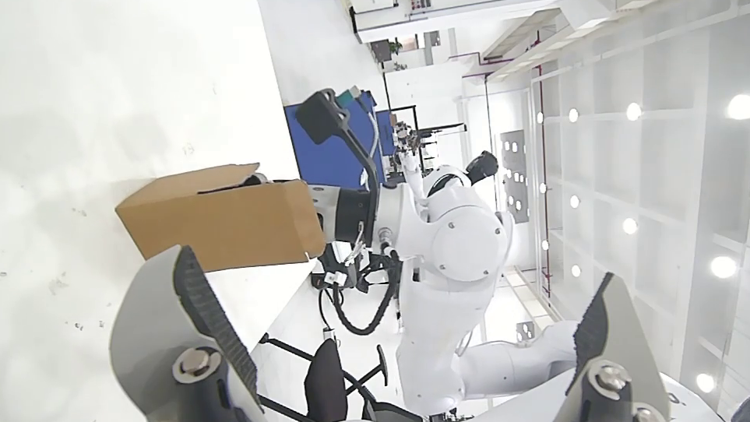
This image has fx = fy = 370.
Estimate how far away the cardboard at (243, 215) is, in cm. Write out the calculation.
Real size ≈ 17.5 cm
Edges: (126, 228), (314, 208)
Apparent size = √((314 - 126)² + (228 - 208)²) = 189 px
Depth = focal length · real size / apparent size = 370 · 17.5 / 189 = 34.3 cm
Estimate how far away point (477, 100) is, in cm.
677.1
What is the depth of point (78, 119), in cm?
29.7
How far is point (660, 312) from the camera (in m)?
6.089
